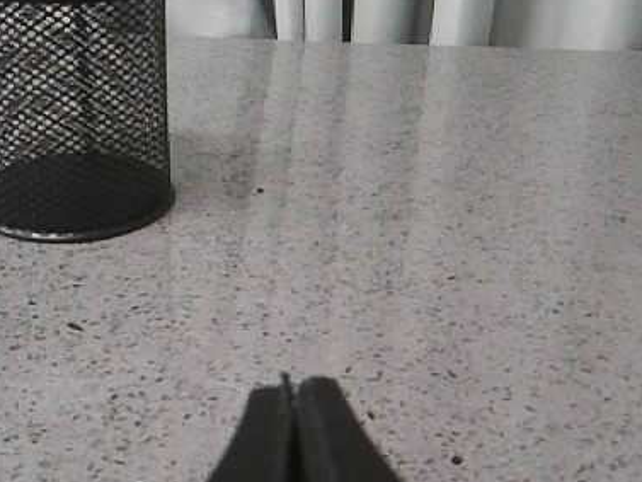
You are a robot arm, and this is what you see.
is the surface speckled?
Yes, it's covered in small dark specks.
Please report the distance between the lens and the bucket at (67, 87).
0.287 meters
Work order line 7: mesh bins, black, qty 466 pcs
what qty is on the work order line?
466 pcs
How far back from the lens is pixel (636, 418)?
0.242 meters
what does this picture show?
A speckled grey surface with a black mesh container at the upper left and dark gripper fingertips at the bottom edge.
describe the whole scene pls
Most of the view is a pale grey, speckled surface with nothing on its right side. A round black mesh container stands at the upper left, cut off by the frame, and pale vertical shapes run along the back. The blurry dark tips of the gripper poke in at the bottom.
